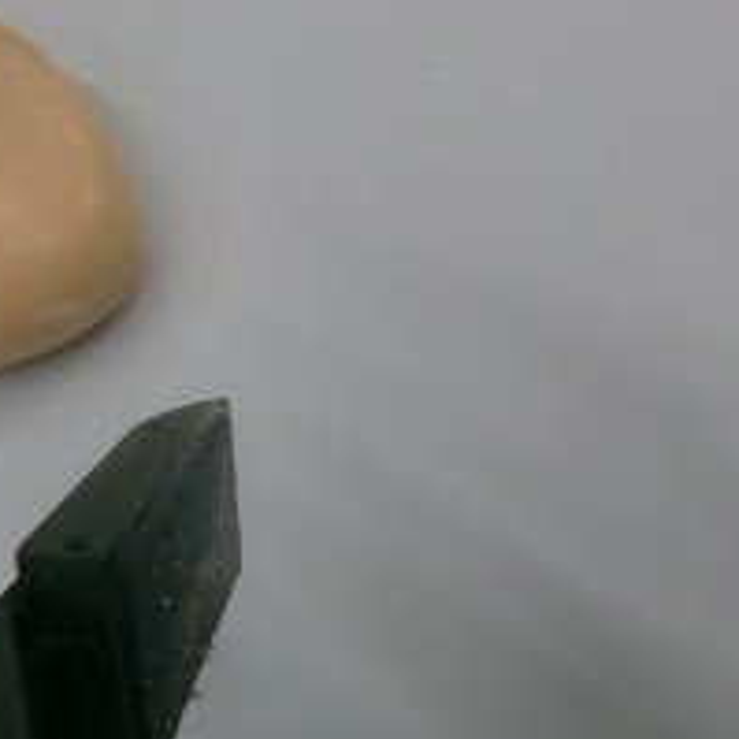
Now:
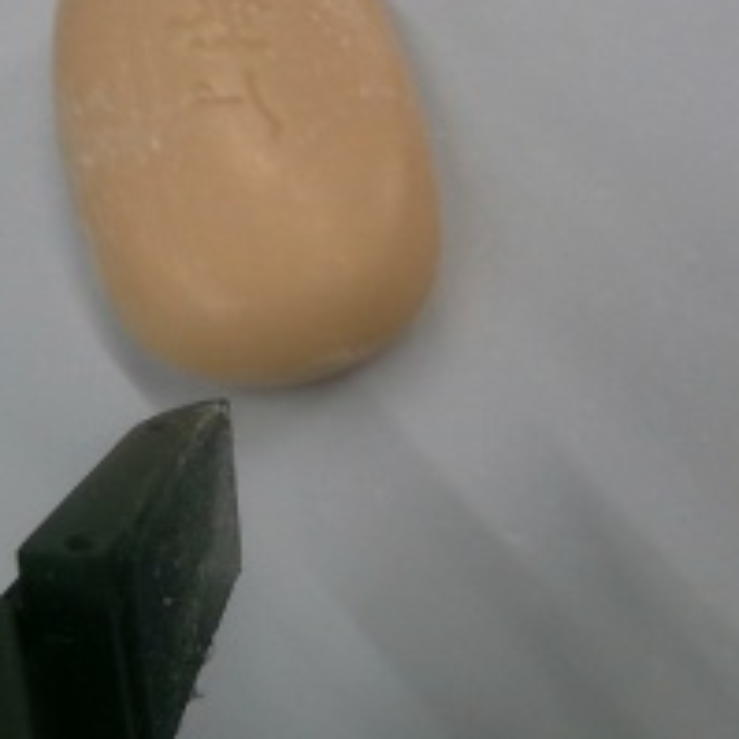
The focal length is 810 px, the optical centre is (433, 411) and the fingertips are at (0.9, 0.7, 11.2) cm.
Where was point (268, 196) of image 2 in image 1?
out of view
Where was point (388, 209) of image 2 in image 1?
[76, 189]
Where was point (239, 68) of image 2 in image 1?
out of view
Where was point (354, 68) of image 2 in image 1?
[31, 99]
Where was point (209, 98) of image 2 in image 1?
out of view
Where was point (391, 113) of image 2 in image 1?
[68, 122]
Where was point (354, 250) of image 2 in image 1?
[50, 222]
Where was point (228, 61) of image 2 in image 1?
out of view
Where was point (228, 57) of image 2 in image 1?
out of view
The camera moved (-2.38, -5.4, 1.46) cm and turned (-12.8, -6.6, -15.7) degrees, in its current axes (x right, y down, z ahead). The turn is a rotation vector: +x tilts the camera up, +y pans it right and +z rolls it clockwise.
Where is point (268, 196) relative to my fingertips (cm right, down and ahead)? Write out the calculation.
In image 1: out of view, so can't triangulate
Estimated depth ≈ 11.6 cm
Right of the camera = (x - centre x) · depth / focal length = (268 - 433) · 11.6 / 810 = -2.4 cm
Down from the camera = (y - centre y) · depth / focal length = (196 - 411) · 11.6 / 810 = -3.1 cm
From the fingertips = (right, down, depth) - fingertips = (-2.4, -3.1, 11.6) - (0.9, 0.7, 11.2) = (-3.3, -3.8, 0.4) cm
Between the fingers? no
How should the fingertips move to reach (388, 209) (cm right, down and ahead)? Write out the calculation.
In image 1: (76, 189)
Lens distortion: small
Corrected for the turn = (76, 189) rotated by (12.8, 6.6, 15.7) degrees = (253, -91)
Shift in y = -91 - 209 = -300 px
Pixels from centre = -91 - 411 = -502 px
Depth = (focal length · move down - pixels from centre · move ahead) / shift = (810 · (-5.4) - (-502) · 1.46) / (-300) = (-4374 - (-732.92)) / (-300) = -3641.08 / (-300) = 12.1 cm
Right of the camera = (x - centre x) · depth / focal length = (388 - 433) · 12.1 / 810 = -0.7 cm
Down from the camera = (y - centre y) · depth / focal length = (209 - 411) · 12.1 / 810 = -3.0 cm
From the fingertips = (right, down, depth) - fingertips = (-0.7, -3.0, 12.1) - (0.9, 0.7, 11.2) = (-1.6, -3.7, 0.9) cm
Between the fingers? no
